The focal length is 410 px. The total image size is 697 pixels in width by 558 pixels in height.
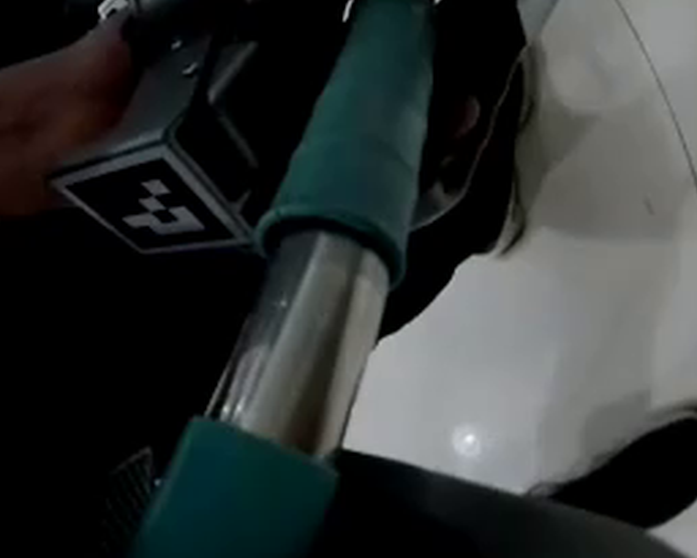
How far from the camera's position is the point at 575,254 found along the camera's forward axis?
50.5 centimetres

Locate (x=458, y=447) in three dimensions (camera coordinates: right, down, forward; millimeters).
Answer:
(171, 247, 626)

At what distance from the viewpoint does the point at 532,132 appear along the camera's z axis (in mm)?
505

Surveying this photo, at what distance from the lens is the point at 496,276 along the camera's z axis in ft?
1.855

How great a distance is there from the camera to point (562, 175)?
49.7 centimetres

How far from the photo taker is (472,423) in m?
0.609

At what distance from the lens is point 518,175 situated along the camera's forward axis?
1.729ft

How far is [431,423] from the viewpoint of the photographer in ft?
2.138

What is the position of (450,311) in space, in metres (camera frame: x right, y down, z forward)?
(0.144, 0.046, 0.611)

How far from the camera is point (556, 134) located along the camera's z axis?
0.490 metres
